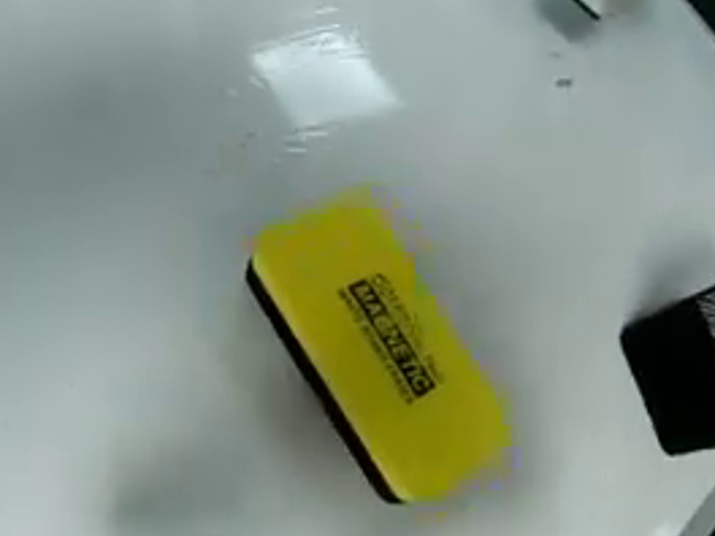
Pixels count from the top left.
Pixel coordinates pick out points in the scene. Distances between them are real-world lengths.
Point (174, 9) lies at a distance from point (502, 147) of about 18.5 cm.
In camera coordinates, point (180, 477) has a depth of 17.9 cm.
The distance between the camera and point (174, 9) comes out to 26.9 cm.
The distance between the lens and point (502, 147) is 29.1 cm.
